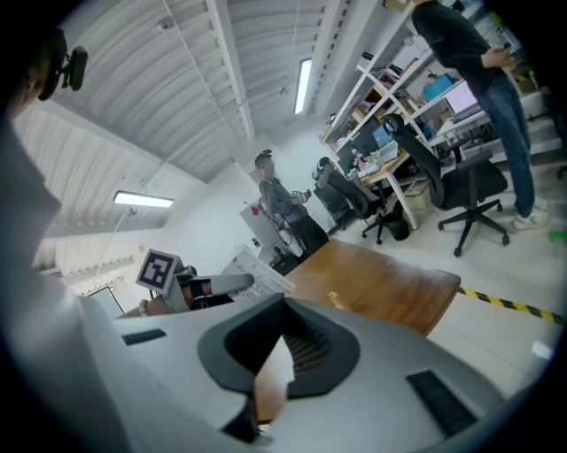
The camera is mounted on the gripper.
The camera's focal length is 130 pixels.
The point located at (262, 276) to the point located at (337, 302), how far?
0.2 m
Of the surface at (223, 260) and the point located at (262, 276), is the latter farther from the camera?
no
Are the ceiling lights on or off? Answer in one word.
On
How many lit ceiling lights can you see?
I can see two lit ceiling lights.
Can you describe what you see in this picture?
I see a tilted view of a workshop-like office with a wooden tabletop ahead of my gripper, people standing in the background, black office chairs, and shelves full of items along the wall.
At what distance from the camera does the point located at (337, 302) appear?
0.3 m
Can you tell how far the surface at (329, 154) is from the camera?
2.9 m
